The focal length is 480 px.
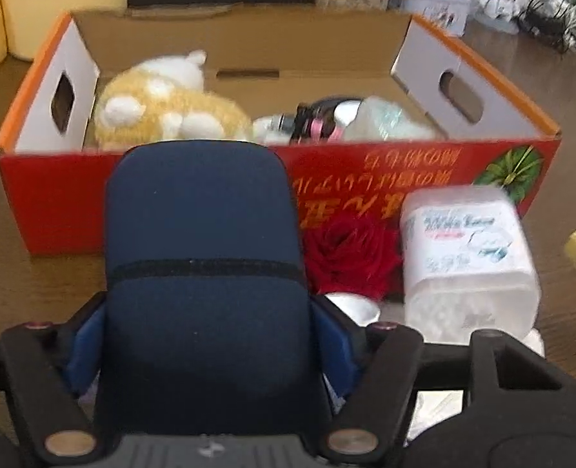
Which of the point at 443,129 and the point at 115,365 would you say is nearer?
the point at 115,365

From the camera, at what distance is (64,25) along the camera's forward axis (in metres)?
0.325

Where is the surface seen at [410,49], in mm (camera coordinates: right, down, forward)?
(124, -175, 434)

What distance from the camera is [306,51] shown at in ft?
1.406

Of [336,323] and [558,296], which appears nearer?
[336,323]

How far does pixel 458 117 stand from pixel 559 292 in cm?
17.0

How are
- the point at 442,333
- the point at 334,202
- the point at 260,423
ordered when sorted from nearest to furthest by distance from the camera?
the point at 260,423
the point at 442,333
the point at 334,202

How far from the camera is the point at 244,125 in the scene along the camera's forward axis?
0.935 feet

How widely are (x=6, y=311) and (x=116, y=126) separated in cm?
12.9

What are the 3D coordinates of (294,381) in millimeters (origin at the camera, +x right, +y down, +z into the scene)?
(3, 40, 128)

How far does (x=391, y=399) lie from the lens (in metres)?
0.078

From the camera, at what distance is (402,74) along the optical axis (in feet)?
1.476

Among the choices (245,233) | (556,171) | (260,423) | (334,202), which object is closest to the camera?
(260,423)

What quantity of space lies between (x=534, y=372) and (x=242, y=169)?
4.28 inches

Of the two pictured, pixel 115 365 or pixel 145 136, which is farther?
pixel 145 136

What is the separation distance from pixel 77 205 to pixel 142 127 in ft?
0.253

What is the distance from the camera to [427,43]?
0.408 metres

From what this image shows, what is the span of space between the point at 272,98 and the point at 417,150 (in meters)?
0.196

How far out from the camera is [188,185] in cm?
15.0

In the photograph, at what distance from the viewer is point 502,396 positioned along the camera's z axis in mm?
75

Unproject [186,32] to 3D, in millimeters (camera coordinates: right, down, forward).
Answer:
(-86, -176, 389)

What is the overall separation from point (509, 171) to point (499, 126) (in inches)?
2.67

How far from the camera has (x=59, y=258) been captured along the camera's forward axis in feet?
0.806
